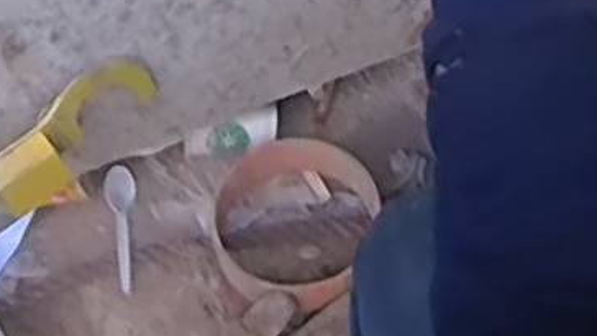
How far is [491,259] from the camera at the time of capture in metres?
0.370

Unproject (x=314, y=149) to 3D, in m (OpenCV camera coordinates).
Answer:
(0.016, -0.018, 0.946)

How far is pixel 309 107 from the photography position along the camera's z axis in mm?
978

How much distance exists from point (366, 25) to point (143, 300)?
0.336 metres

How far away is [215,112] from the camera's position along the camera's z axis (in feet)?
2.840

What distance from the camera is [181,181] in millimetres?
972

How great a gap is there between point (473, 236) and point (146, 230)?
60.3cm

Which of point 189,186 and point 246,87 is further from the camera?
point 189,186

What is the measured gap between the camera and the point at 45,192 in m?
0.722

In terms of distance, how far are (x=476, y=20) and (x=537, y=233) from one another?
93mm

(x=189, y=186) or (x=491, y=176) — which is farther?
(x=189, y=186)

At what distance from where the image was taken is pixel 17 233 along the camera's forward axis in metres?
0.957

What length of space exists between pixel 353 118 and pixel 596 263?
2.128ft

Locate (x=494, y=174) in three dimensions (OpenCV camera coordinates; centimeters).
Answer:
(7.9, 0.3, 38.0)

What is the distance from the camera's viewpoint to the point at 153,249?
92.4 cm

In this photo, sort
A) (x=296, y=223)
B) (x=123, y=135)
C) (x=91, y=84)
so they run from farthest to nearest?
1. (x=296, y=223)
2. (x=123, y=135)
3. (x=91, y=84)

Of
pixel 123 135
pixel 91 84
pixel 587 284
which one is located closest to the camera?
pixel 587 284

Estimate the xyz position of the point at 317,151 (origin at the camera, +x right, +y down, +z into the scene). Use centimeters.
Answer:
(1.9, -1.6, 93.9)

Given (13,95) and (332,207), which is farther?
(332,207)

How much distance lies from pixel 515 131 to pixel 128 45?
15.61 inches

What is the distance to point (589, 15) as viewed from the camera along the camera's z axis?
391mm

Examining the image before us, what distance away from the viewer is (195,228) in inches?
37.13

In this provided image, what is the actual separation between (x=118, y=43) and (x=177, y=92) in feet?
0.343
